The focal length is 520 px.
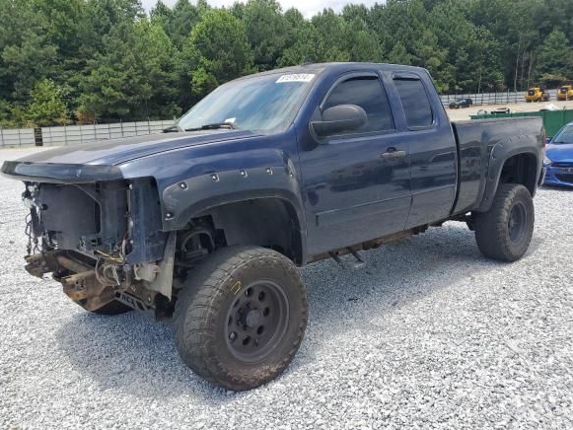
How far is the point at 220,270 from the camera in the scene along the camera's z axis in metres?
3.02

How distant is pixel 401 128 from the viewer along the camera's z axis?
434 centimetres

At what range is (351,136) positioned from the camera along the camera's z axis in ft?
12.8

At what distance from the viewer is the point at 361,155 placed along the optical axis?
3879mm

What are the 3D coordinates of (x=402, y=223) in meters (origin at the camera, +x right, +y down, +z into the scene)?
(0.99, 0.07, 4.39)

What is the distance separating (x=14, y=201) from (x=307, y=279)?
833cm

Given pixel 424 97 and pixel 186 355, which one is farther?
pixel 424 97

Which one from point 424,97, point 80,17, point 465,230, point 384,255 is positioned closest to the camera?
point 424,97

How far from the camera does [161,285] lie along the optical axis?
2991mm

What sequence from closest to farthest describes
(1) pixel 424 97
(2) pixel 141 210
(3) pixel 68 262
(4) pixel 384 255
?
1. (2) pixel 141 210
2. (3) pixel 68 262
3. (1) pixel 424 97
4. (4) pixel 384 255

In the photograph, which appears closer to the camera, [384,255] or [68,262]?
[68,262]

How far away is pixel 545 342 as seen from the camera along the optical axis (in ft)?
12.0

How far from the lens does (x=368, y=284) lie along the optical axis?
512 cm

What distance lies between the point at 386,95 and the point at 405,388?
95.0 inches

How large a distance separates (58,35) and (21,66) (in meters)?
11.3

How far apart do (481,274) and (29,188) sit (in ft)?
13.8

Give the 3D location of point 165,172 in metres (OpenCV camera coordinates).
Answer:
(-0.66, -0.23, 2.80)

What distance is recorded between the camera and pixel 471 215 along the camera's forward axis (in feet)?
18.4

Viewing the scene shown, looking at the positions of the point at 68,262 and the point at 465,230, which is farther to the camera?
the point at 465,230

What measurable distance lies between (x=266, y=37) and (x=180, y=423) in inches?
2621

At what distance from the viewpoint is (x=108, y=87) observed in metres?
52.7

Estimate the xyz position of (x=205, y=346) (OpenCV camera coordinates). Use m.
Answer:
(-0.46, 0.74, 2.91)

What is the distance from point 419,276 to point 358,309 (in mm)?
1130
